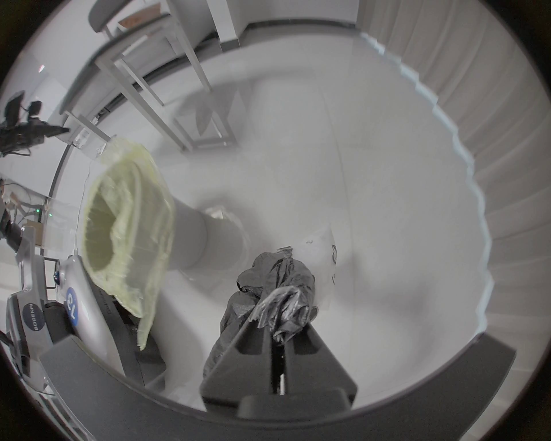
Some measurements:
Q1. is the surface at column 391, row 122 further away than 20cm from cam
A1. Yes.

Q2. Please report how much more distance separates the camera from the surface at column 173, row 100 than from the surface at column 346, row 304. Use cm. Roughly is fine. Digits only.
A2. 26

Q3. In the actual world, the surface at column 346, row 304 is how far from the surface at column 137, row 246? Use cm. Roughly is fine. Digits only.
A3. 42

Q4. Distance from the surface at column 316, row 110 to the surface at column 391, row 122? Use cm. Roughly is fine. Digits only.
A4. 29

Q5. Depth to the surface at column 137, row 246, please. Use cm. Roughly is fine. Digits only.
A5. 14

